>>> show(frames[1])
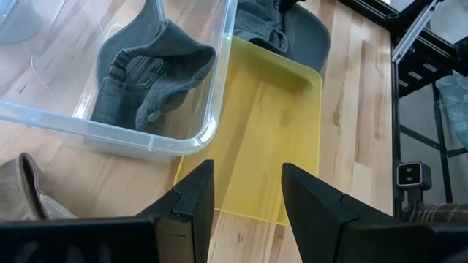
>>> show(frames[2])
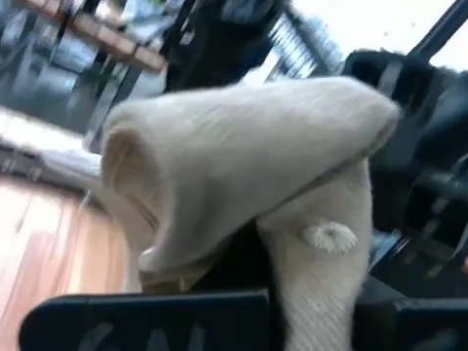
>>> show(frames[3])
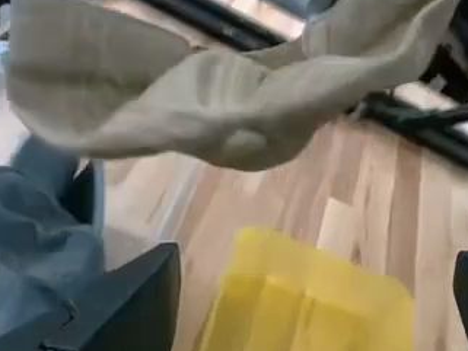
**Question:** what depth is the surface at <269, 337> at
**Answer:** 45.5 centimeters.

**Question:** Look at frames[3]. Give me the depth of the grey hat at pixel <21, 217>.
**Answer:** 27.1 centimeters.

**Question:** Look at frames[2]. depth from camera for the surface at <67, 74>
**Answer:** 234.8 centimeters.

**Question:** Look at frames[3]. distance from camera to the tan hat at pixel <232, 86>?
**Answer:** 18.4 centimeters.

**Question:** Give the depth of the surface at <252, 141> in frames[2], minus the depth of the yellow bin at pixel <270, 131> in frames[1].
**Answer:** -33.8 centimeters.

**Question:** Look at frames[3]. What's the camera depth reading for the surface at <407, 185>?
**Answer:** 67.7 centimeters.

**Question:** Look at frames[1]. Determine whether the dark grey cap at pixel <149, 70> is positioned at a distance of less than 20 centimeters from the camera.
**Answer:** No.

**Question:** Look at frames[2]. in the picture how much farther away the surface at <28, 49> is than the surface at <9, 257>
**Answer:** 177.6 centimeters.

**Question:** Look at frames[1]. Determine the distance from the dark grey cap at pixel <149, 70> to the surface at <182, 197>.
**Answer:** 29.6 centimeters.

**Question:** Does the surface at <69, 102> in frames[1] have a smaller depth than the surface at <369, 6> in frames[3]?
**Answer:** No.

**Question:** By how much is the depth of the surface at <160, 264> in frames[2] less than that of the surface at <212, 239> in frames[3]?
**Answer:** 43.1 centimeters.

